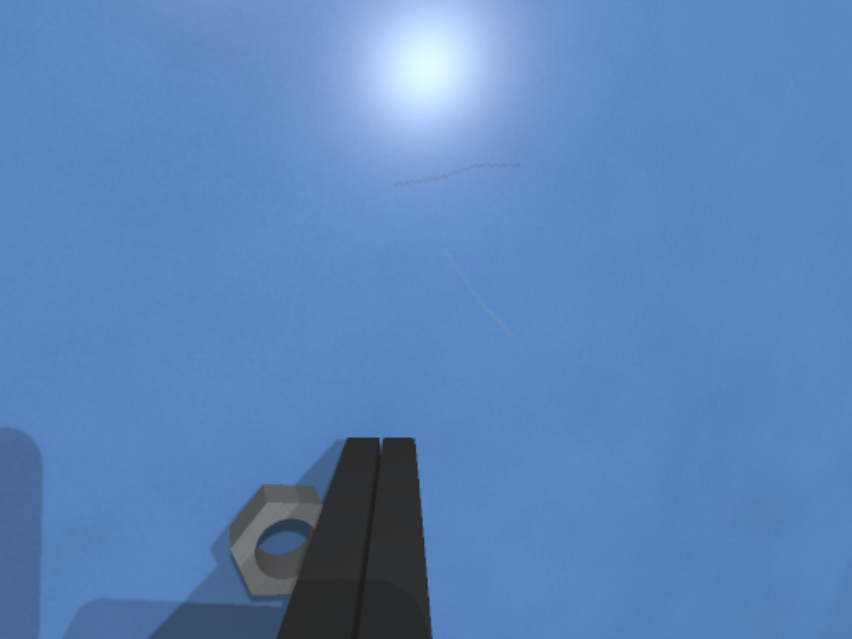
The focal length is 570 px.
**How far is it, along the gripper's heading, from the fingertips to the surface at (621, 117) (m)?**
That'd be 0.051 m.

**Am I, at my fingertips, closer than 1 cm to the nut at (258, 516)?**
no

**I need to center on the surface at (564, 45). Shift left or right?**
My answer: right.

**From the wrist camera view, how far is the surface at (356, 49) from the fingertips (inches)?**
About 2.8 in straight-line.

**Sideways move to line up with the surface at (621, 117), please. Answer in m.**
Approximately 0.049 m right.

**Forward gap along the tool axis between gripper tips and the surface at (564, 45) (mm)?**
52 mm.

